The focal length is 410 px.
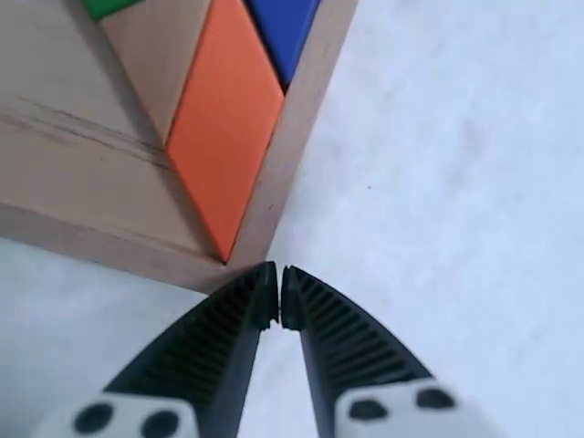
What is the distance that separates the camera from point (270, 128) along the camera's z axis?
11.0cm

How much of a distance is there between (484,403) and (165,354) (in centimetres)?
11.4

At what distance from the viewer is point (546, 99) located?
0.411 feet

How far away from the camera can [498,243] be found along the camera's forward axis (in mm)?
133

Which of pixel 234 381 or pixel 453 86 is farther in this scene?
pixel 453 86

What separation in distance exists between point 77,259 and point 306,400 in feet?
0.277

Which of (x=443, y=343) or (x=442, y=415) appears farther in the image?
(x=443, y=343)

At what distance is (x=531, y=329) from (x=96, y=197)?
144 mm

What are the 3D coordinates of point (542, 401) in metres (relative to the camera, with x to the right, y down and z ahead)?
(0.089, 0.066, 0.145)

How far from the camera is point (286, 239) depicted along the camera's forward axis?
126 mm

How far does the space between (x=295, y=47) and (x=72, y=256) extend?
0.083 m

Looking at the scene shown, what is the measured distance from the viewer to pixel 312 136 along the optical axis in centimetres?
12.1

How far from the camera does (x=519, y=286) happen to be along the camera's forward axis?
136 mm

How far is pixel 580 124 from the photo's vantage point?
12.8 cm

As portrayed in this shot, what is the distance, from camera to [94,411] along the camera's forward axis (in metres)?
0.072

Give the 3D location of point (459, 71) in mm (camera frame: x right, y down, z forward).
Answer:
(50, -41, 121)

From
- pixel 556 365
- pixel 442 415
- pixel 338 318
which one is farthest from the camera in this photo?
pixel 556 365

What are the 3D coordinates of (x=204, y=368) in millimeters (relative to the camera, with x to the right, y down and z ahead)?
(-17, 32, 87)

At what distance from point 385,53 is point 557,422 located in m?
0.141

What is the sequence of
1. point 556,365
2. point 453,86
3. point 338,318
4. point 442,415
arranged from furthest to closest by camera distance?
1. point 556,365
2. point 453,86
3. point 338,318
4. point 442,415

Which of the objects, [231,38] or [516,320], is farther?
[516,320]

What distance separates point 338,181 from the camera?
12.4 cm

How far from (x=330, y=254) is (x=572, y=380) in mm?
99
